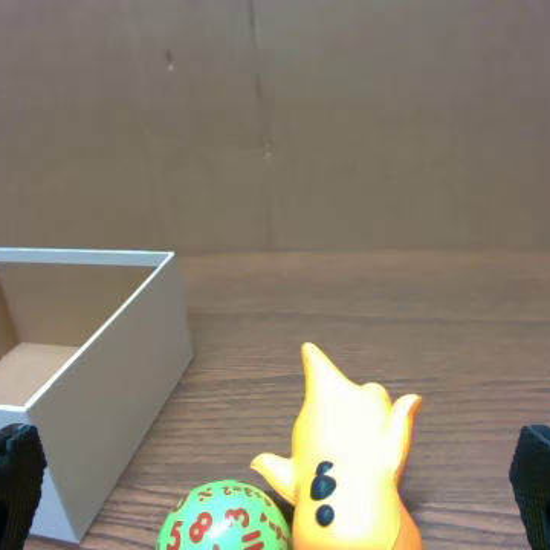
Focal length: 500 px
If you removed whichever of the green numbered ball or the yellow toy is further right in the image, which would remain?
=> The green numbered ball
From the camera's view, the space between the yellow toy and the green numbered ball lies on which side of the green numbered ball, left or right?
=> Right
